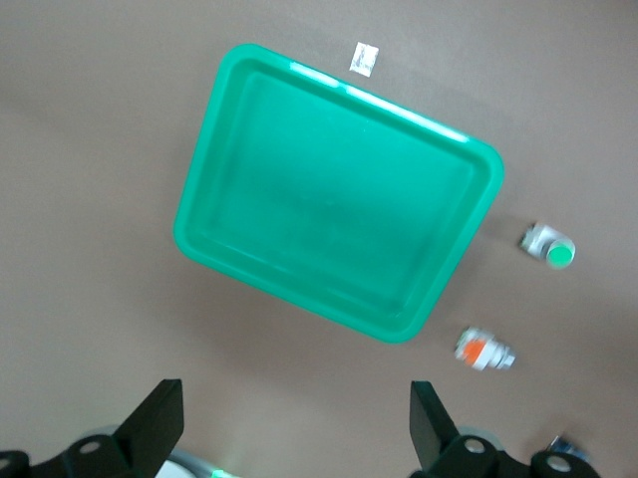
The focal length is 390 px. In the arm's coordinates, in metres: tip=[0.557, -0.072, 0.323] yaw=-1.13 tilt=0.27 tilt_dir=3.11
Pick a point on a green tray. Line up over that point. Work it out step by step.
Green tray: pixel (334, 234)
Where the gripper would land: (347, 206)
Gap right in the image ~ -0.016 m
Gap up in the image ~ -0.037 m
Image right, in the arm's axes = (cos(yaw), sin(yaw)) = (cos(-1.13), sin(-1.13)) = (0.427, -0.904)
Image up, in the arm's axes = (-sin(yaw), cos(yaw)) = (0.904, 0.427)
Move = gap right * image right + gap up * image up = -0.016 * (0.427, -0.904) + (-0.037) * (0.904, 0.427) = (-0.040, -0.001) m
New position = tip + move = (0.557, -0.072) + (-0.040, -0.001) = (0.517, -0.073) m
Distance to move = sqrt((-0.040)**2 + (-0.001)**2) = 0.040 m
Lined up before the move (within 0.02 m)? 0.040 >= 0.02, so no
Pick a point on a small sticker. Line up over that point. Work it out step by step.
Small sticker: pixel (365, 59)
Where the gripper would land: (347, 206)
Gap right in the image ~ 0.020 m
Gap up in the image ~ 0.166 m
Image right, in the arm's axes = (cos(yaw), sin(yaw)) = (cos(-1.13), sin(-1.13)) = (0.427, -0.904)
Image up, in the arm's axes = (-sin(yaw), cos(yaw)) = (0.904, 0.427)
Move = gap right * image right + gap up * image up = 0.020 * (0.427, -0.904) + 0.166 * (0.904, 0.427) = (0.159, 0.053) m
New position = tip + move = (0.557, -0.072) + (0.159, 0.053) = (0.716, -0.019) m
Distance to move = sqrt(0.159**2 + 0.053**2) = 0.168 m
Lined up before the move (within 0.02 m)? 0.168 >= 0.02, so no
